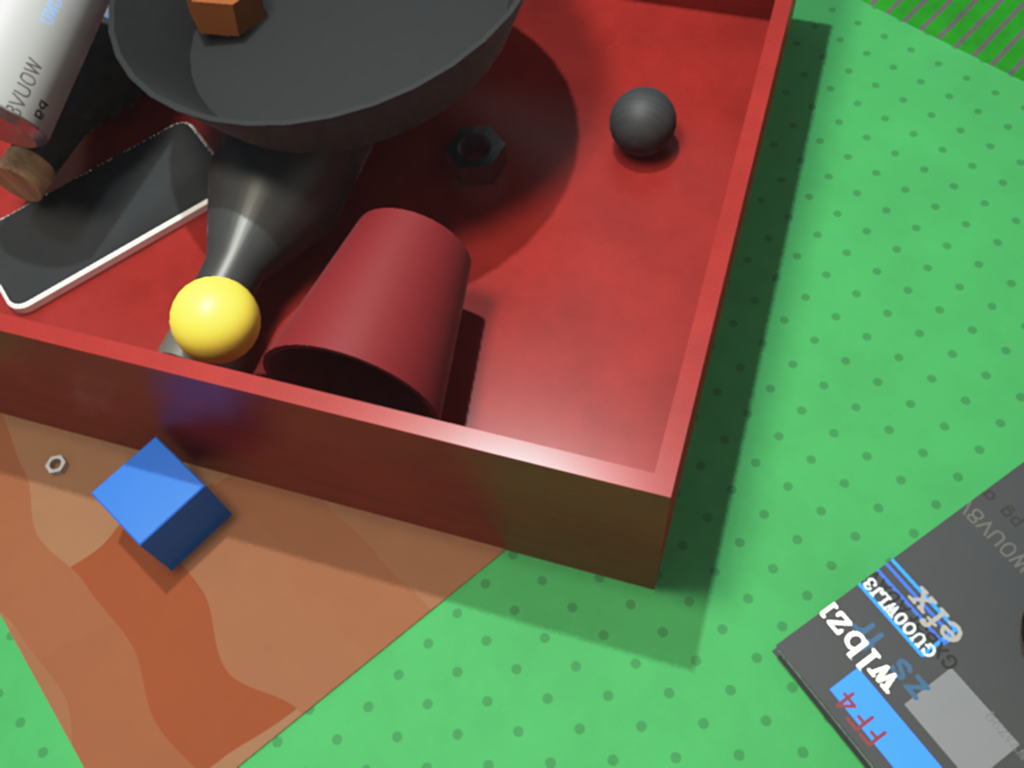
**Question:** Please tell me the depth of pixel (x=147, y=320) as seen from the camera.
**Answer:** Approx. 562mm

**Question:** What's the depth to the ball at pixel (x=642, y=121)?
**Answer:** Approx. 560mm

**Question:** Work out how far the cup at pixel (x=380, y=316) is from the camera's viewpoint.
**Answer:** Approx. 449mm

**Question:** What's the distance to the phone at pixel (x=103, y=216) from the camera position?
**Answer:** Approx. 592mm

